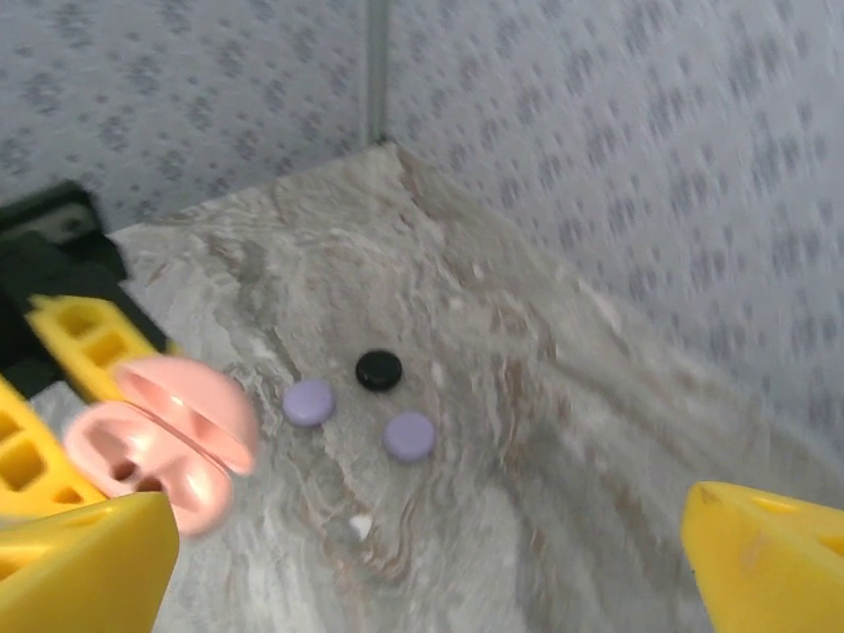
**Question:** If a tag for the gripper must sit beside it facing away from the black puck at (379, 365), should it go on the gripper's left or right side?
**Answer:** right

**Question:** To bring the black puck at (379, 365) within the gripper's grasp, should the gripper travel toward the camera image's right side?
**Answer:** no

